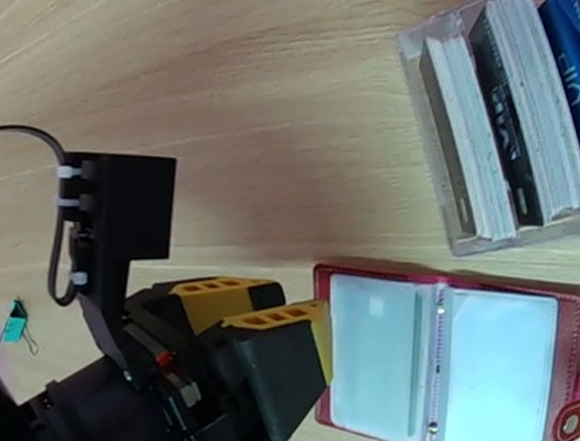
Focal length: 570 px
**Question:** Find the difference in distance from the camera, the teal binder clip seen at [12, 323] versus the credit cards seen at [547, 152]. Use centimetres.
**Answer:** Around 37.3 cm

**Question:** What's the additional depth of point [16, 274] compared with the card holder seen at [450, 369], in centimetres?
**Answer:** Around 28.7 cm

**Question:** Estimate the camera's range to point [109, 373]. Use centimetres.
**Answer:** Around 22.6 cm

**Question:** Assess if point [12, 281] is at a larger distance from the camera than point [236, 152]. True or false?
**Answer:** True

**Question:** Distance of point [83, 355] from the lens, in centimetres?
**Answer:** Around 50.6 cm

**Question:** How much distance separates the camera from point [298, 438], in centimetres?
**Answer:** Around 36.3 cm

